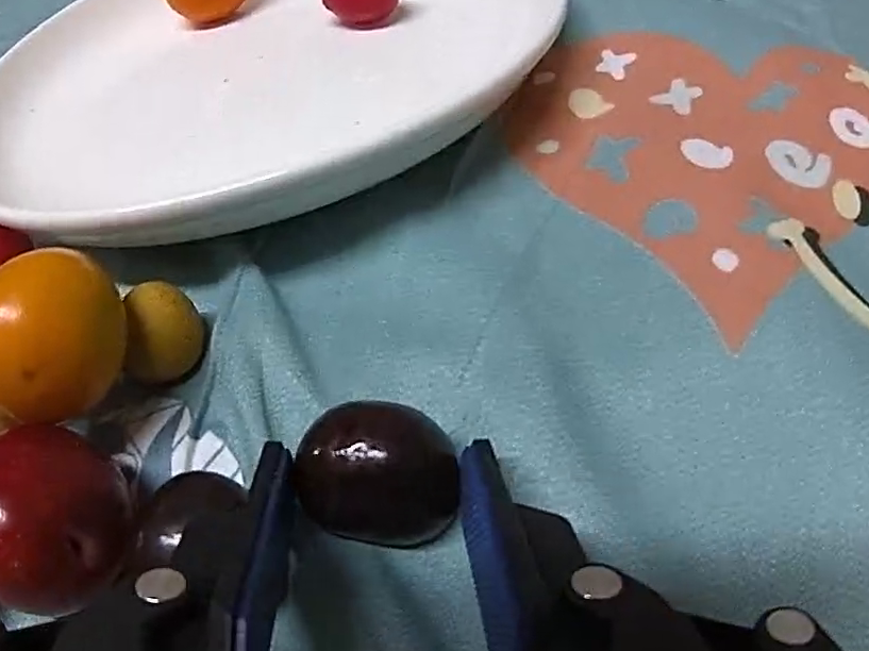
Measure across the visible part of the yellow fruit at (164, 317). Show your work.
Actual size: about 2.5 cm
Opposite edges: (164, 282), (165, 383)
Apparent size = sqrt((165 - 164)^2 + (383 - 282)^2) = 101 px
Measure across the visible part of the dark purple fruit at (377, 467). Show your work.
Actual size: about 2.7 cm
Opposite edges: (367, 542), (387, 404)
Apparent size = sqrt((387 - 367)^2 + (542 - 404)^2) = 139 px
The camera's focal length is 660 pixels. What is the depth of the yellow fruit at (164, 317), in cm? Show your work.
Distance from the camera = focal length * actual size / apparent size = 660 * 2.5 / 101 = 16.3 cm
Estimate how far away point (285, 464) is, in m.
0.12
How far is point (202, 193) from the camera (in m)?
0.15
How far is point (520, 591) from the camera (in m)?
0.08
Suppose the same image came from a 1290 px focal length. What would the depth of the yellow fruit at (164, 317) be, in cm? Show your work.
Distance from the camera = focal length * actual size / apparent size = 1290 * 2.5 / 101 = 31.9 cm
